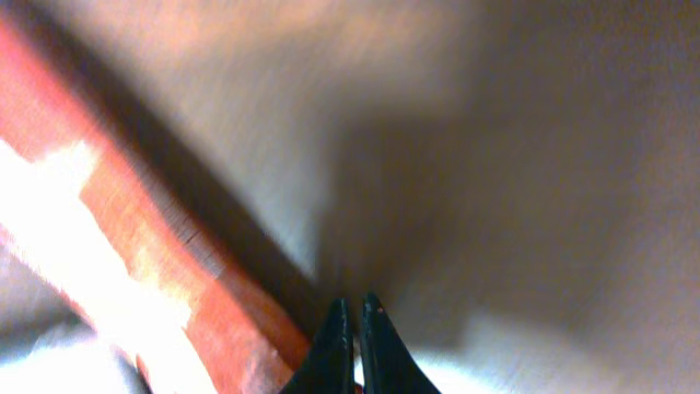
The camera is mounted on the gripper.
camera range to the spot at pixel 211,355:
9.9 centimetres
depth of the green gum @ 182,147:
Not in the image
long orange-red box in view:
Yes
